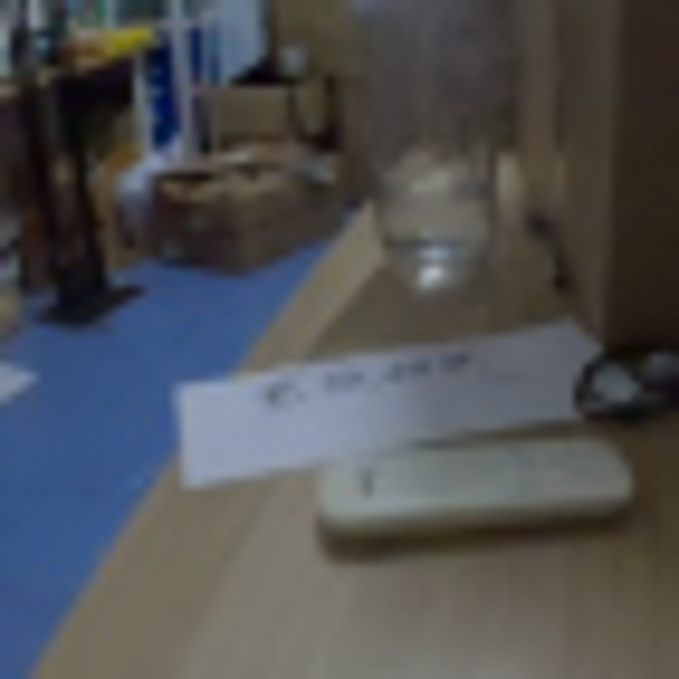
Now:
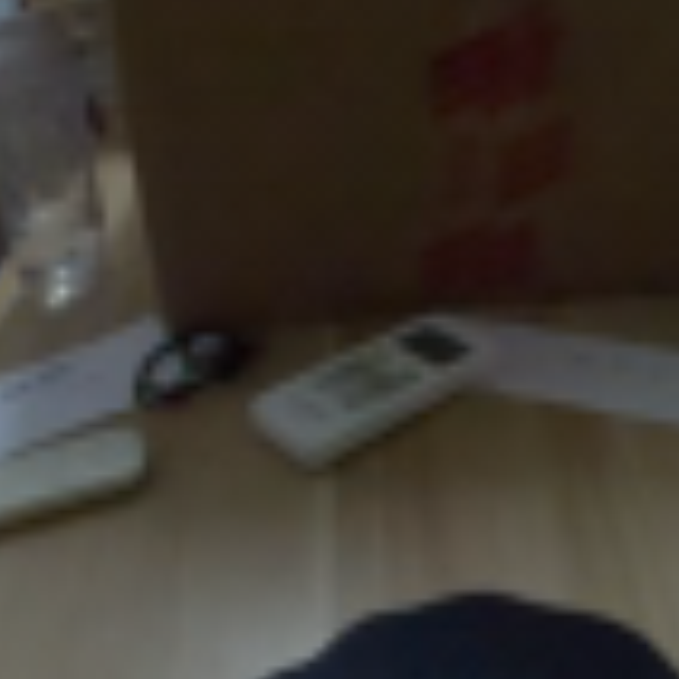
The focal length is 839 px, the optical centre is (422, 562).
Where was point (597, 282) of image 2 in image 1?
out of view
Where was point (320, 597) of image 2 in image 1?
out of view
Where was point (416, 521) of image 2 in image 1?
out of view
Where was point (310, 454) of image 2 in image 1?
out of view
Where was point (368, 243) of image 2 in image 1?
out of view
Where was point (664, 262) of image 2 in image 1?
out of view
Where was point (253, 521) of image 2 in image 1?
out of view
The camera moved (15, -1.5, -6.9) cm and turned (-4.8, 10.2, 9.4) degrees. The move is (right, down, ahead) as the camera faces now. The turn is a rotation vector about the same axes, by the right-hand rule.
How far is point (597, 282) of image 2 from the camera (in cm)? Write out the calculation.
Match in image 1: out of view, so can't triangulate
Depth ≈ 51.0 cm
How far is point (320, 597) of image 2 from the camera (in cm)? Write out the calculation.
Match in image 1: out of view, so can't triangulate
Depth ≈ 34.0 cm
